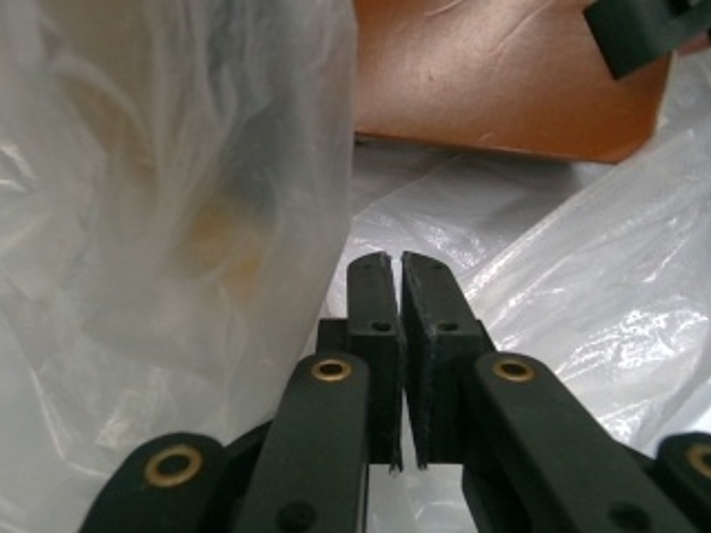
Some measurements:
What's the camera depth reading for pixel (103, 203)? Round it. 16 centimetres.
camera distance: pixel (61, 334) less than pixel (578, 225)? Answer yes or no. Yes.
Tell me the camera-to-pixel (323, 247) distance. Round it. 15 centimetres.
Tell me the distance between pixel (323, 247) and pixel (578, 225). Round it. 9 centimetres.
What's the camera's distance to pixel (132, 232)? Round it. 16 centimetres.
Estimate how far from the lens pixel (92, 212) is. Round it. 16 centimetres.
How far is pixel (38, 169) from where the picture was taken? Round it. 17 centimetres.
